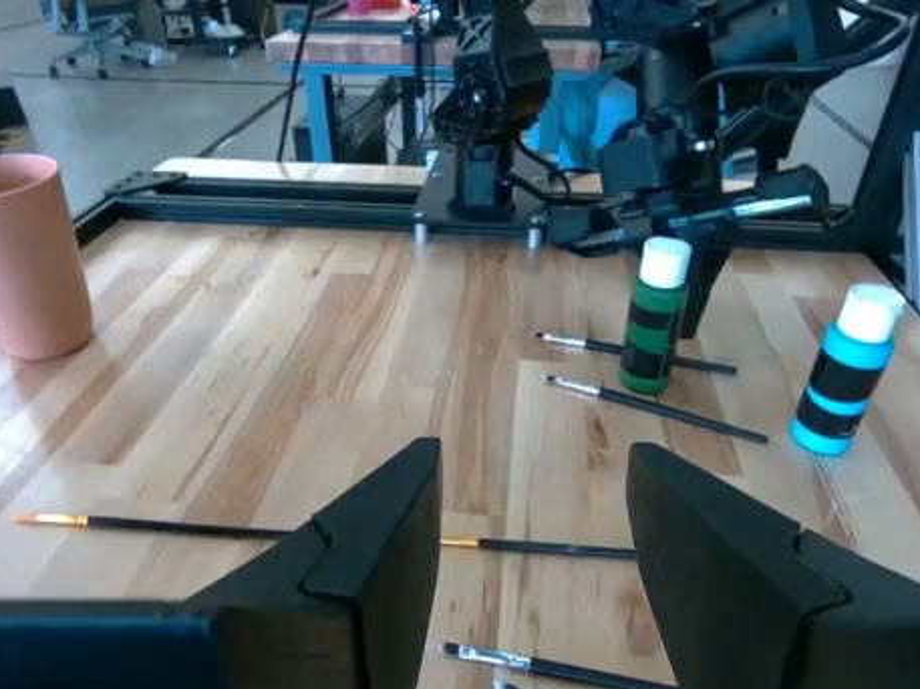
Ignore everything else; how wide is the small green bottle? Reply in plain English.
3.1 cm, roughly.
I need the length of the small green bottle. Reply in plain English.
9.9 cm, roughly.
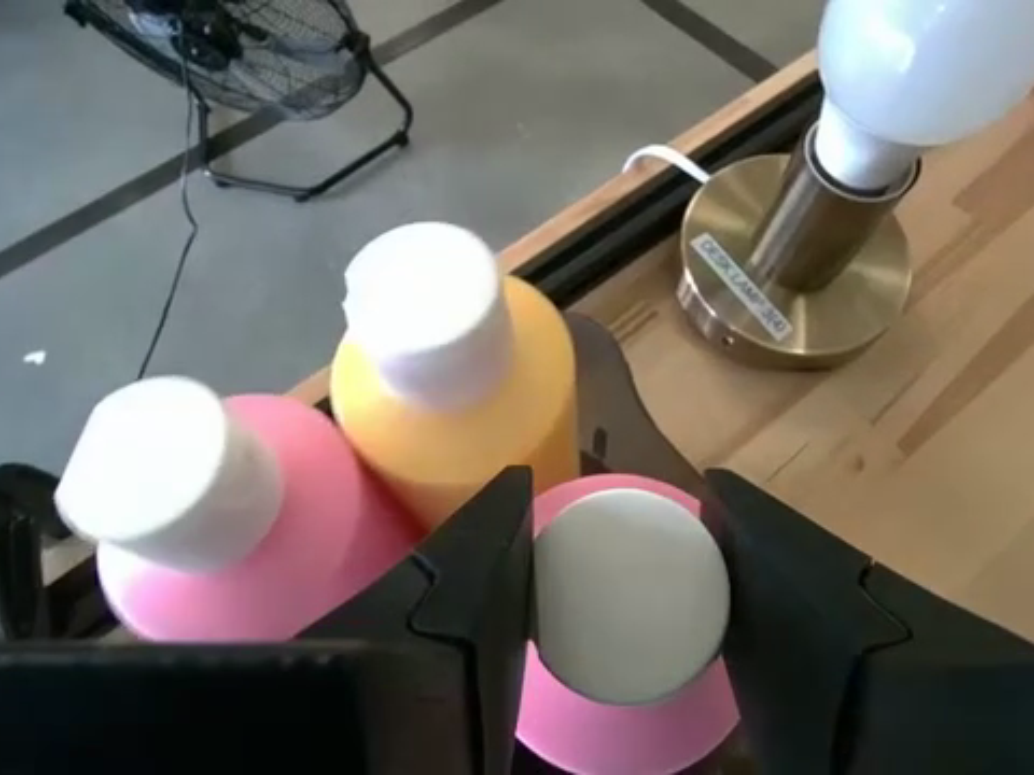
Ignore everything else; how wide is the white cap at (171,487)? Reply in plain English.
3.2 cm, roughly.
